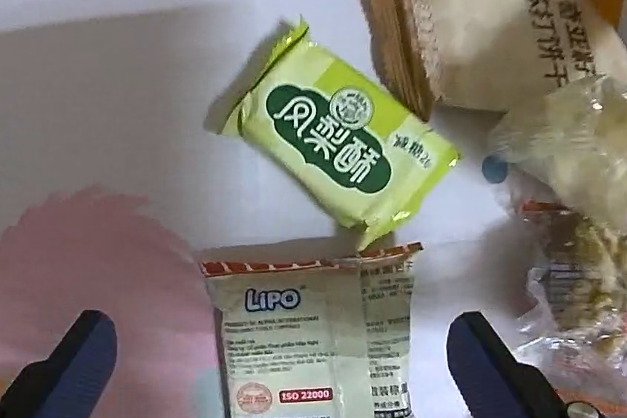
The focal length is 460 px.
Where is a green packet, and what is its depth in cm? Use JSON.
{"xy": [363, 155], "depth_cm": 13.9}
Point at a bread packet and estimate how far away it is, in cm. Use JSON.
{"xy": [317, 335], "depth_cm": 14.7}
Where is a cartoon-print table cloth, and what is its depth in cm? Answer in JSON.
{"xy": [79, 11], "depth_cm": 17.1}
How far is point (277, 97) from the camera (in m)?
0.14
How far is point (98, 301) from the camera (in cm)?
15.5
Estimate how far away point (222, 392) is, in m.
0.15
